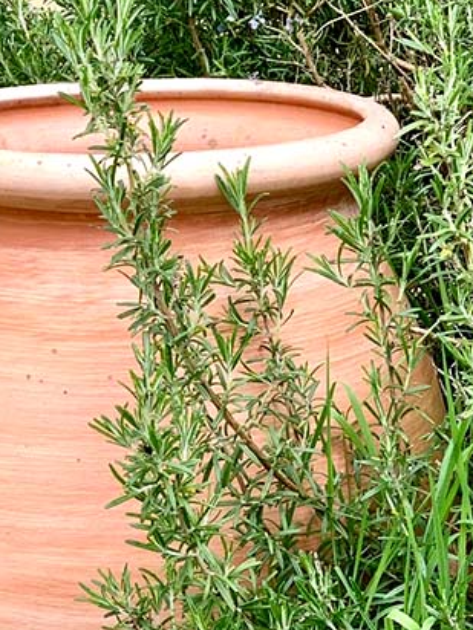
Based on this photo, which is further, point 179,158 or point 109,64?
point 179,158

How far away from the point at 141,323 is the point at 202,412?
13 cm

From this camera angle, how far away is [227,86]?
7.81ft

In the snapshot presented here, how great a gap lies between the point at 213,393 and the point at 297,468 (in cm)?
16

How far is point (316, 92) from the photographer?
2334 mm

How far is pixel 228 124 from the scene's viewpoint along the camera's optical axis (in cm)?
241

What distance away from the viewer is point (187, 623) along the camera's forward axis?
1.77 m

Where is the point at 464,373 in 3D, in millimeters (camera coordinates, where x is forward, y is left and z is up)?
(1861, -270, -70)

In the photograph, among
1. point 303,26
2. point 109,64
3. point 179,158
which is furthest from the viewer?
point 303,26

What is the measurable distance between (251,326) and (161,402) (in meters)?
0.30

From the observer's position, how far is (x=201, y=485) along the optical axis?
1.77 metres

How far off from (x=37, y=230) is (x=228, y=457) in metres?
0.43

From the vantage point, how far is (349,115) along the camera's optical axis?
2.26 meters

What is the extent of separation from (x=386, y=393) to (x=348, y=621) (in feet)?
1.29

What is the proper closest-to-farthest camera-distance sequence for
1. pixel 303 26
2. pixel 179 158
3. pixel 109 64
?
pixel 109 64
pixel 179 158
pixel 303 26

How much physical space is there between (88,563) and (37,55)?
960 mm

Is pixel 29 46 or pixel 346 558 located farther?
pixel 29 46

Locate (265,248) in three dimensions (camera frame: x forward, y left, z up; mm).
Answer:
(1798, -33, 74)

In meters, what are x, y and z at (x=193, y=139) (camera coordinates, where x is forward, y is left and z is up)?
(2.40, 0.06, 0.26)

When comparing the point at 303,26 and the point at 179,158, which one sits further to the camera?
the point at 303,26

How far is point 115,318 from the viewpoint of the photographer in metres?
2.00

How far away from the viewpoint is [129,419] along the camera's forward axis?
5.30 feet

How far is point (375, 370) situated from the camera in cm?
185
